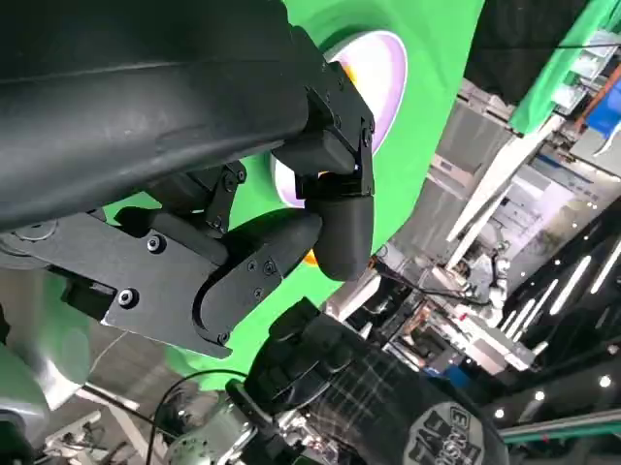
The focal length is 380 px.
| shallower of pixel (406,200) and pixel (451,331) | Pixel (406,200) |
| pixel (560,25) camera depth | 850 mm |
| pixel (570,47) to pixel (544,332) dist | 4637 mm |
